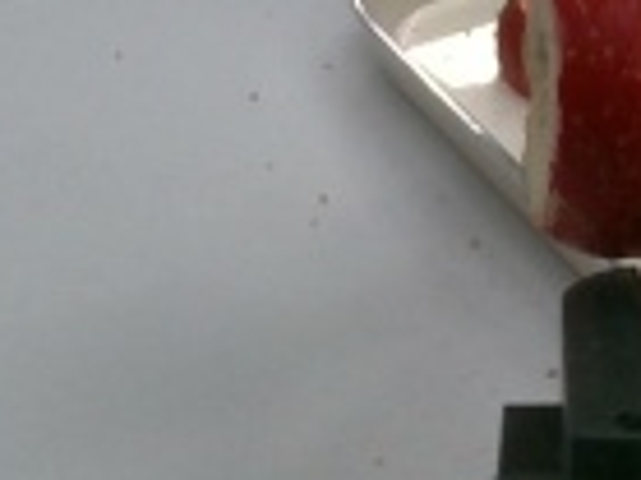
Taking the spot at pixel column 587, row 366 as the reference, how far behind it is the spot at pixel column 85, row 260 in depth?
112 millimeters.
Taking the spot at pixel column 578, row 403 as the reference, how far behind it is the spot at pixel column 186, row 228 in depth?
120 millimeters.
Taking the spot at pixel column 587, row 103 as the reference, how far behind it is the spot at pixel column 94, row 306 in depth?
111 millimeters.
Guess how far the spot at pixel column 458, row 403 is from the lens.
164 millimeters.
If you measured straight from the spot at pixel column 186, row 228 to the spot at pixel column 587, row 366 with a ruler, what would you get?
125 millimeters.
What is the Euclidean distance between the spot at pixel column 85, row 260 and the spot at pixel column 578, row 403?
131 millimeters.
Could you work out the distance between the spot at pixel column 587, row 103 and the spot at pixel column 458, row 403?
99 millimeters.
